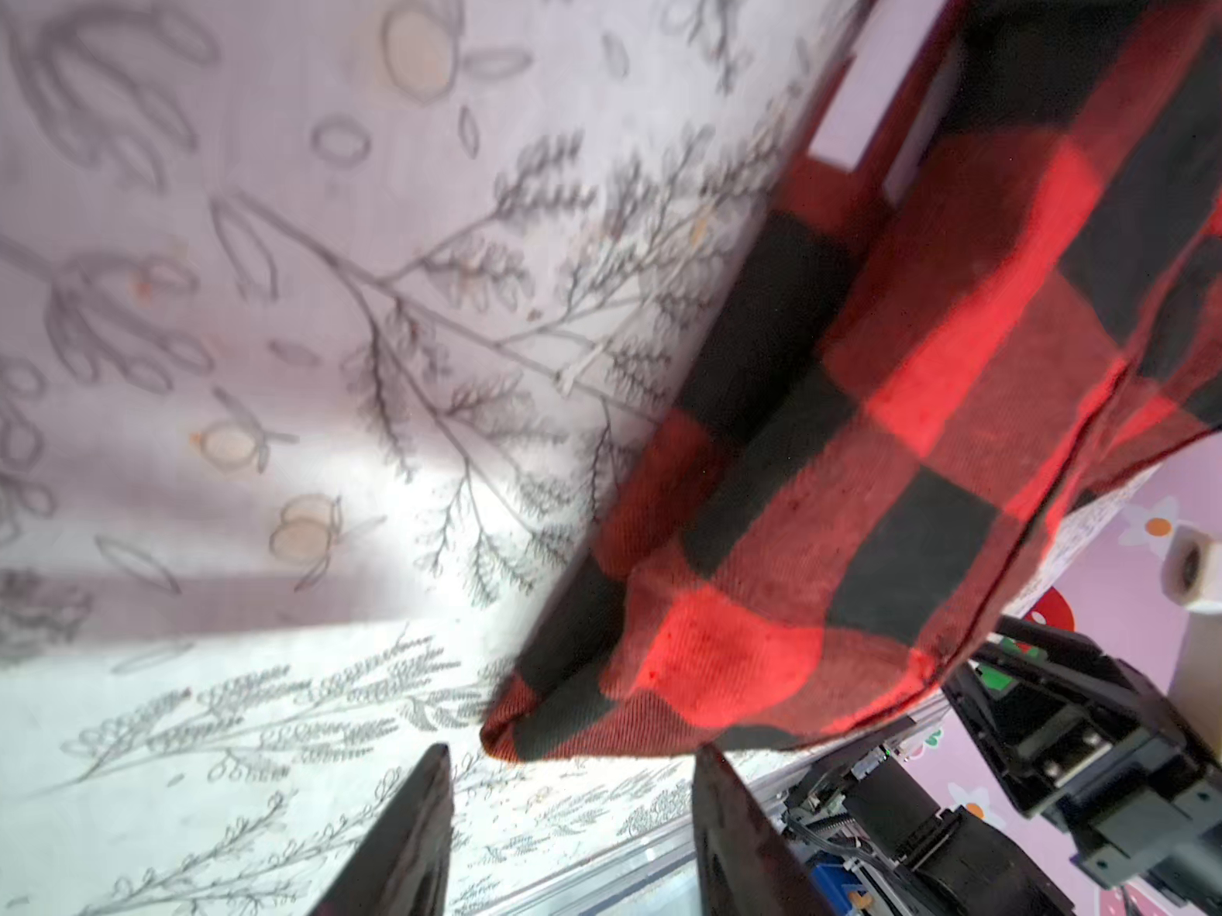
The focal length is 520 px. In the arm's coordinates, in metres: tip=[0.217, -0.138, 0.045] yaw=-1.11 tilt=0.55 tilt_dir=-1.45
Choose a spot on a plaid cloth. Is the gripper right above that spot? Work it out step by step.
Plaid cloth: pixel (1086, 304)
Where the gripper would land: (489, 610)
Gap right in the picture ≈ 0.107 m
Gap up in the picture ≈ 0.063 m
Picture right, in the arm's axes = (cos(yaw), sin(yaw)) = (cos(-1.11), sin(-1.11)) = (0.445, -0.896)
Picture up, in the arm's axes = (-sin(yaw), cos(yaw)) = (0.896, 0.445)
Move = gap right × picture right + gap up × picture up = 0.107 × (0.445, -0.896) + 0.063 × (0.896, 0.445) = (0.104, -0.068) m
Target = tip + move = (0.217, -0.138) + (0.104, -0.068) = (0.321, -0.206) m
Distance to move = √(0.104² + (-0.068)²) = 0.124 m
Lined up (within 0.02 m)? 0.124 ≥ 0.02, so no
